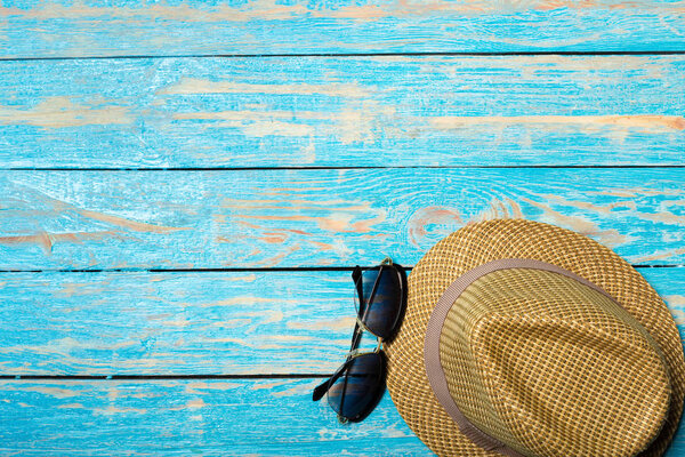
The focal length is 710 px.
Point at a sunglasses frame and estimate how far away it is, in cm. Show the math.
Position in the image: (359, 338)
Edges: (343, 423), (389, 258)
Size in the image = sqrt((389 - 343)^2 + (423 - 258)^2) = 171 px
Real size: about 14.4 cm
Distance from the camera = focal length * real size / size in the image = 710 * 14.4 / 171 = 59.8 cm
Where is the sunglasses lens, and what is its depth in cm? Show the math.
Position in the image: (379, 299)
Edges: (379, 270), (379, 336)
Size in the image = 336 - 270 = 66 px
Real size: about 5.5 cm
Distance from the camera = focal length * real size / size in the image = 710 * 5.5 / 66 = 59.2 cm
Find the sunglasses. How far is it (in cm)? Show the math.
Position in the image: (377, 322)
Edges: (344, 422), (391, 259)
Size in the image = sqrt((391 - 344)^2 + (422 - 259)^2) = 170 px
Real size: about 14.1 cm
Distance from the camera = focal length * real size / size in the image = 710 * 14.1 / 170 = 58.9 cm
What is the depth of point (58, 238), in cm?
62.9
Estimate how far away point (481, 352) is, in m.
0.460
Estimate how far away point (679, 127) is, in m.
0.626
